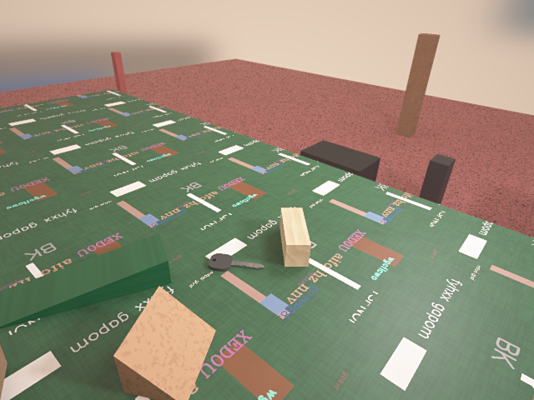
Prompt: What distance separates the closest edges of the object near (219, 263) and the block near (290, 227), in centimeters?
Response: 2

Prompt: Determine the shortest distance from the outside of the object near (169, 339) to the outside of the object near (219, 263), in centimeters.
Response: 6

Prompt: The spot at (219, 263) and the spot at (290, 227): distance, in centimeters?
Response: 8

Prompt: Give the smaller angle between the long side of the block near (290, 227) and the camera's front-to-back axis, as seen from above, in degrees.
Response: 4

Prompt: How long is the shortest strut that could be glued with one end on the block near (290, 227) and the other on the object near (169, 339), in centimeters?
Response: 9

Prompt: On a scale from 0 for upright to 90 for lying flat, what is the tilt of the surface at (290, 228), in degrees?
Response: 90

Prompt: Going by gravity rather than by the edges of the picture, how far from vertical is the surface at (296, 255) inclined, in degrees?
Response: 0

